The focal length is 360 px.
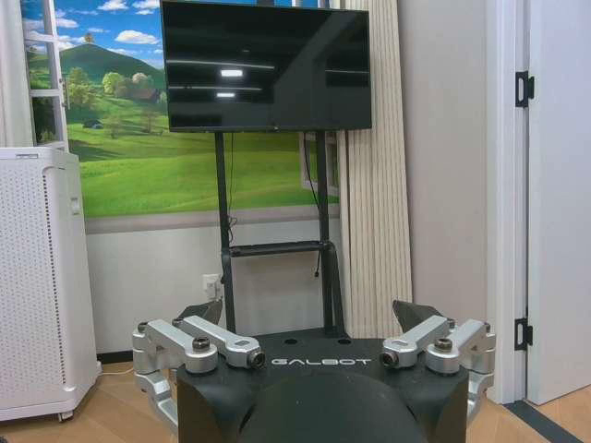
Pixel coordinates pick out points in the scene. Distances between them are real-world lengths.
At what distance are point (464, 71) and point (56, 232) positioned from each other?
66.37 inches

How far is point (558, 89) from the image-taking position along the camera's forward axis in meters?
1.291

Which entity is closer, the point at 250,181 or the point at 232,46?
the point at 232,46

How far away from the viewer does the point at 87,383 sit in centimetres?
149.2

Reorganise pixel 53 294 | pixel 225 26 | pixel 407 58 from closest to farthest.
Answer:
1. pixel 53 294
2. pixel 225 26
3. pixel 407 58

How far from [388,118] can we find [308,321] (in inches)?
46.12

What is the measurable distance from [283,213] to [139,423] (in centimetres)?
113.7

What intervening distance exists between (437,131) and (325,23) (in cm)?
71.7

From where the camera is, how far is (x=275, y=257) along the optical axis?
1.956 metres

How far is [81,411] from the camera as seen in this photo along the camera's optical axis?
145.0 cm

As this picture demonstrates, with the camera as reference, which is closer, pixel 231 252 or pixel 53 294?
pixel 53 294

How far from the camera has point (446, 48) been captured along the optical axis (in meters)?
1.532

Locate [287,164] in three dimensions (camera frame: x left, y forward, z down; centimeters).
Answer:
(2.2, 192.6, -32.0)

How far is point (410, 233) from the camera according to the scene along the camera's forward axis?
1.946m

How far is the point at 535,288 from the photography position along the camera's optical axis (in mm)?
1323

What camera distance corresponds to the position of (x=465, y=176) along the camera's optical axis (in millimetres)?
1484

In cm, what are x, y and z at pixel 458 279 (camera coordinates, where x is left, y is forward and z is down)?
(-73.3, 158.4, 24.0)

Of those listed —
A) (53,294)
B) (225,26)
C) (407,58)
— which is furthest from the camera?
(407,58)

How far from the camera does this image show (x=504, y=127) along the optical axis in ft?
4.201

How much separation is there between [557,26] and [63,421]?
2.353 m

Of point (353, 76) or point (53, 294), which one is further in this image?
point (353, 76)

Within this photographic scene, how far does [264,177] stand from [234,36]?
67.9 cm

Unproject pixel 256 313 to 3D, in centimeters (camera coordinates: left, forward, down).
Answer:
(19.4, 196.8, 48.3)
